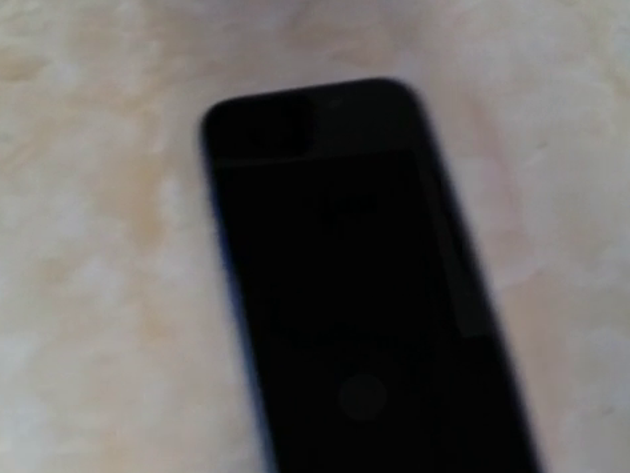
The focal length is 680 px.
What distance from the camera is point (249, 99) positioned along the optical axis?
0.207m

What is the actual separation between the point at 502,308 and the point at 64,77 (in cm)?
15.9

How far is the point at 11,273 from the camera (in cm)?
18.5

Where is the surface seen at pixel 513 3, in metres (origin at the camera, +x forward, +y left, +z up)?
(0.253, -0.078, 0.091)

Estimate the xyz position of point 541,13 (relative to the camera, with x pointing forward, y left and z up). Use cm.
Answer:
(25.2, -8.9, 8.7)

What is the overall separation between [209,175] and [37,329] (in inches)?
2.58

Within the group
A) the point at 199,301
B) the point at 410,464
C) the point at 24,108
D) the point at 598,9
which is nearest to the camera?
the point at 410,464

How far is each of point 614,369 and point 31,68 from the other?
0.211m

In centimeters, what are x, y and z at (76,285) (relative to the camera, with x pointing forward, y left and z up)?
(18.6, 6.7, -1.4)

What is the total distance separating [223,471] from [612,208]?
0.490 feet

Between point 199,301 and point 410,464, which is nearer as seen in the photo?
point 410,464

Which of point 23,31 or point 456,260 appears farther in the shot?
point 23,31

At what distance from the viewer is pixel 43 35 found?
0.221m

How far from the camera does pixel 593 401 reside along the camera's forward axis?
18.8 centimetres

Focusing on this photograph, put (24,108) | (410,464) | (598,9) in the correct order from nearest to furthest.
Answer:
(410,464) < (24,108) < (598,9)

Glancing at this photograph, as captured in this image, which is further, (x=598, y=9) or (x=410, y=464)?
(x=598, y=9)

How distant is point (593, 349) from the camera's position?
0.195 m

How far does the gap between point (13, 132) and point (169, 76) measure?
0.054 m

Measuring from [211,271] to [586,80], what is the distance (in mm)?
155

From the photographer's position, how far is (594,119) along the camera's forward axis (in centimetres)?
23.2

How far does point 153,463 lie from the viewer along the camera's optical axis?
0.551ft

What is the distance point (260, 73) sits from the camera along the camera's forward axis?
22.4cm

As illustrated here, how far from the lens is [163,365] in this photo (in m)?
0.179
